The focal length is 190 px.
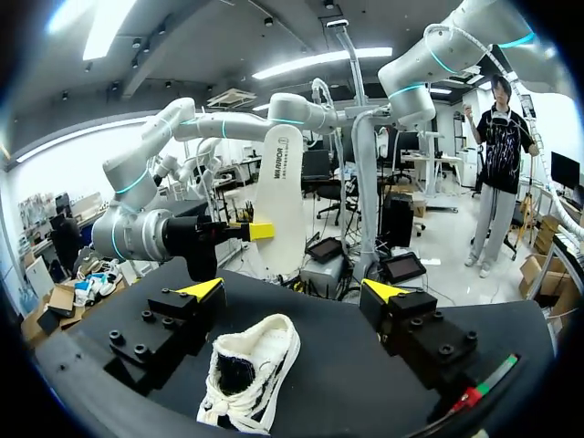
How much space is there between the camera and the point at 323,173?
156.3 centimetres

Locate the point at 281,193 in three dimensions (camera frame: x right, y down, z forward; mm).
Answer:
(-19, -32, 305)

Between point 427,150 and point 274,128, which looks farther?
point 427,150

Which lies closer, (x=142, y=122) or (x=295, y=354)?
(x=295, y=354)

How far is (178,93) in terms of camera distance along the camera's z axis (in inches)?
139.12

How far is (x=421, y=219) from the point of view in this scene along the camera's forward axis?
2.340 m

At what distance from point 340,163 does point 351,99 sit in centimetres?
452.9

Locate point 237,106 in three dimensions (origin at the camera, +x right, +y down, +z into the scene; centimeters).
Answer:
(-173.6, -334.0, 513.6)

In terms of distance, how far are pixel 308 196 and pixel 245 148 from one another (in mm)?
3694

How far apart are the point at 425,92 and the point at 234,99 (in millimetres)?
5219

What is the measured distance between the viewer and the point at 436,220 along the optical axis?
221.3 centimetres

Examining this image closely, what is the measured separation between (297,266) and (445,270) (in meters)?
1.724

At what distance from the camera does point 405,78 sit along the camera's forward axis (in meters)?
0.337

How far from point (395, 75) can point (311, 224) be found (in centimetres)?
236.6

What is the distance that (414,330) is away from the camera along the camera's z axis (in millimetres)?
52

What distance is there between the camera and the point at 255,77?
9.792 ft

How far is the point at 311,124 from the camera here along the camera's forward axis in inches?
27.31

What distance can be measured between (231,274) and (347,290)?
0.940 metres

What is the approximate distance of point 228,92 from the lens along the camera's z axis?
3827 millimetres

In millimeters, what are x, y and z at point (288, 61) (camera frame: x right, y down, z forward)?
(-83, -2568, 2504)

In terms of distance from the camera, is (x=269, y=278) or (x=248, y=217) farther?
(x=248, y=217)

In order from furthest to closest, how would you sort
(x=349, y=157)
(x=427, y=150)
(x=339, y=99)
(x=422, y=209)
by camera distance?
(x=339, y=99) → (x=427, y=150) → (x=422, y=209) → (x=349, y=157)

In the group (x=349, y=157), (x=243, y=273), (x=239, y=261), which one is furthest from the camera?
(x=239, y=261)
